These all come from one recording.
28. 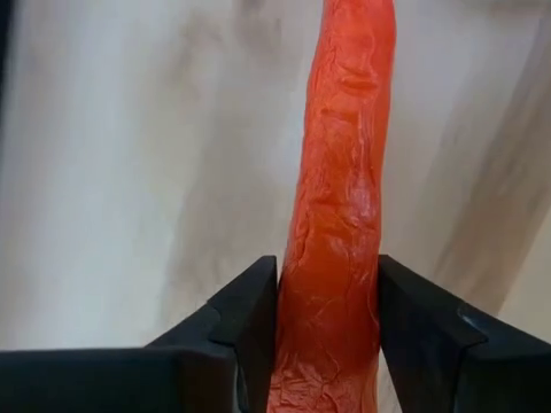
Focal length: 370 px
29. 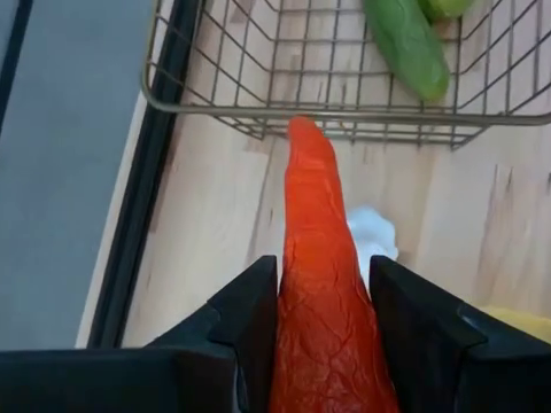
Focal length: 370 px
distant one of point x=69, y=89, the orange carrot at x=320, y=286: point x=69, y=89
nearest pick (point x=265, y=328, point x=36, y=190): point x=265, y=328
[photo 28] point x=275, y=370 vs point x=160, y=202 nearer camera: point x=275, y=370
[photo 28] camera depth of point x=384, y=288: 90 mm
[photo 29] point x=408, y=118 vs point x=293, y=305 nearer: point x=293, y=305
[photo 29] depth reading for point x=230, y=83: 341 mm
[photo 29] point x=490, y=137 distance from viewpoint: 275 mm
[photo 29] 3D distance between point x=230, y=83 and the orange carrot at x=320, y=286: 284 mm
